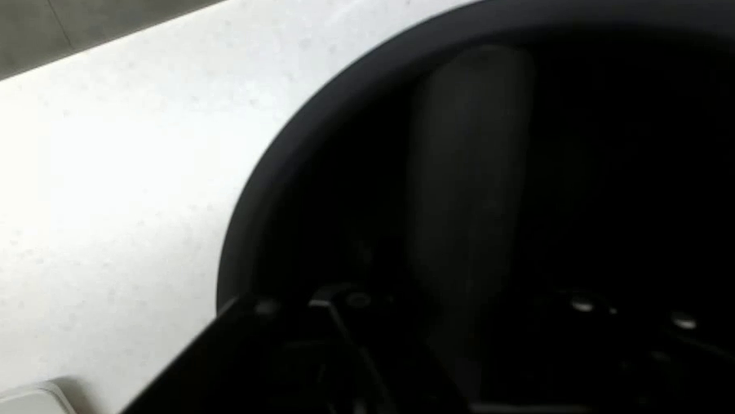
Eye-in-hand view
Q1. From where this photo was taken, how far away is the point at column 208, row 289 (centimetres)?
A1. 31.5 centimetres, roughly.

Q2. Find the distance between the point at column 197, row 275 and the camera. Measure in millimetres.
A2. 311 millimetres.

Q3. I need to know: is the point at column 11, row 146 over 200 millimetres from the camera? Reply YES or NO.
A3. YES

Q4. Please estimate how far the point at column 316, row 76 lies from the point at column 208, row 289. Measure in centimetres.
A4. They're about 12.8 centimetres apart.

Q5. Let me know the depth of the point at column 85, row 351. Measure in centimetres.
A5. Around 32.7 centimetres.

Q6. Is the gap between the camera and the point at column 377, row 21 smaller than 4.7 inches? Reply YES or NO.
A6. NO

